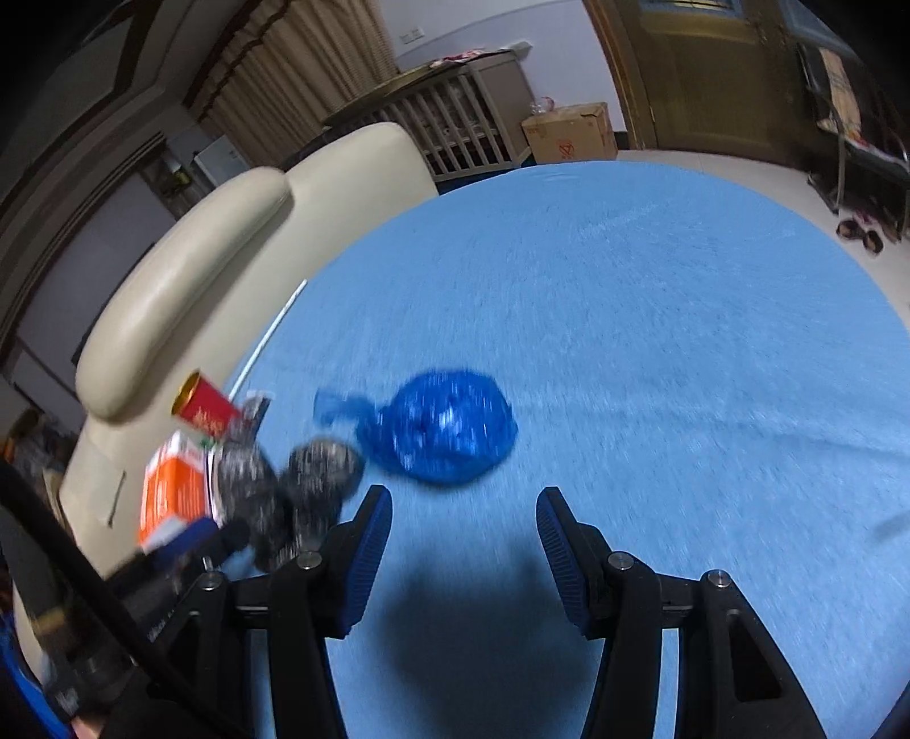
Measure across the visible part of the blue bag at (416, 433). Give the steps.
Physical span ≈ 5.5 cm
Edge pixels: (408, 381), (424, 481)
Span in the image = √((424 − 408)² + (481 − 381)²) = 101 px
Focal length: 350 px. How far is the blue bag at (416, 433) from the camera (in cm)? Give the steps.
Depth = focal length × physical span / span in the image = 350 × 5.5 / 101 = 19.1 cm
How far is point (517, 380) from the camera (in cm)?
23.8
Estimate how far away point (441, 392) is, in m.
0.180
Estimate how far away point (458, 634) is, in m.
0.159
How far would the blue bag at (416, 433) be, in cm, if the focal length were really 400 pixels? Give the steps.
Depth = focal length × physical span / span in the image = 400 × 5.5 / 101 = 21.8 cm
